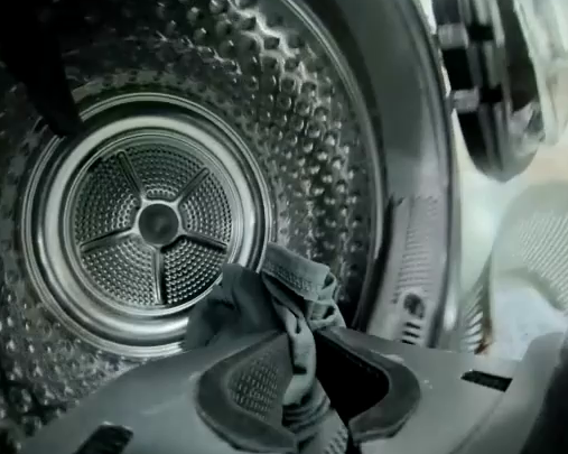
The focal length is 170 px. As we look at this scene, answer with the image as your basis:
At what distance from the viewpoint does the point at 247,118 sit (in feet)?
1.180

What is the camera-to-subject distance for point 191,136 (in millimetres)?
359

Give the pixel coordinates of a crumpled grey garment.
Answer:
[272,295]

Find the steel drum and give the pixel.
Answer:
(161, 222)

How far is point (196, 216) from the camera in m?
0.393

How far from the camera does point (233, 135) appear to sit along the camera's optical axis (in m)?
0.405

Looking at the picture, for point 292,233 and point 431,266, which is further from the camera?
point 292,233

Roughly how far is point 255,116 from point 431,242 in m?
0.397

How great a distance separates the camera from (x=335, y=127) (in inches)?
10.52

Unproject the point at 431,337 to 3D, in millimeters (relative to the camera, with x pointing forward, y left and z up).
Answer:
(101, -135, -100)

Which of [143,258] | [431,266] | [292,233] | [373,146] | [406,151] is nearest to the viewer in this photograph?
[431,266]

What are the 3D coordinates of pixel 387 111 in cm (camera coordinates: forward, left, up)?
(15.5, -11.3, 13.5)

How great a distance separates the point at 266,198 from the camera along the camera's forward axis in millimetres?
489

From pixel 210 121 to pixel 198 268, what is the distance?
357 millimetres

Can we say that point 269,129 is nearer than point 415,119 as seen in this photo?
No

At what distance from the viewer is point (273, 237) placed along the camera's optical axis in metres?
0.492

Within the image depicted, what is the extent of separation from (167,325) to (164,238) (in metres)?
0.205

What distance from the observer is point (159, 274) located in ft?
1.089

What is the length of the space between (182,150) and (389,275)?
465 mm
